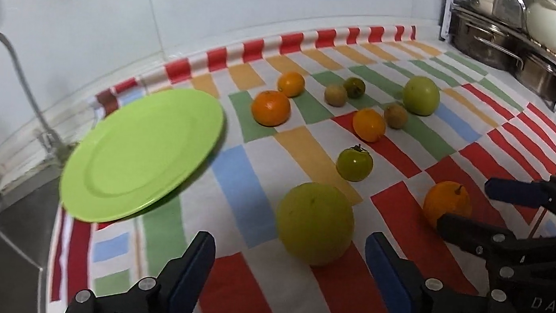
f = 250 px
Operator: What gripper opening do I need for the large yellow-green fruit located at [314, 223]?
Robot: Measured across, the large yellow-green fruit located at [314, 223] comes to 46 millimeters.
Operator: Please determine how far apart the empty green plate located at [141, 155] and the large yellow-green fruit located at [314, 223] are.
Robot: Between the empty green plate located at [141, 155] and the large yellow-green fruit located at [314, 223], the distance is 217 millimeters.
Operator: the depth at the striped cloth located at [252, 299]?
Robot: The distance between the lens and the striped cloth located at [252, 299] is 141 millimeters.
